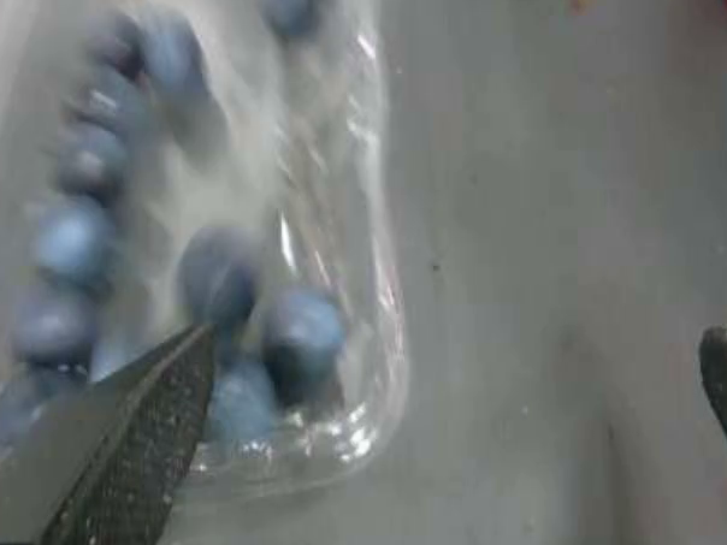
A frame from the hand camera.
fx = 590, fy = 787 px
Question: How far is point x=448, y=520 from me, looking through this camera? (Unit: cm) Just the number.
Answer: 12.9

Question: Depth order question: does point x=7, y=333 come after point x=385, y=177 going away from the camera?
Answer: No

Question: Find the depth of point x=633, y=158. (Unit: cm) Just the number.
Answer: 19.7

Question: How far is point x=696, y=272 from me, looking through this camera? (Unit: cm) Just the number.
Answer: 16.8

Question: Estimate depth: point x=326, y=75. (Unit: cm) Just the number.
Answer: 22.1

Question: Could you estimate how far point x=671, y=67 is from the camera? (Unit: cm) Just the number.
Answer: 22.7

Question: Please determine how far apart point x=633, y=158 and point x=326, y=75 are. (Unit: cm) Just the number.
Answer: 11.2

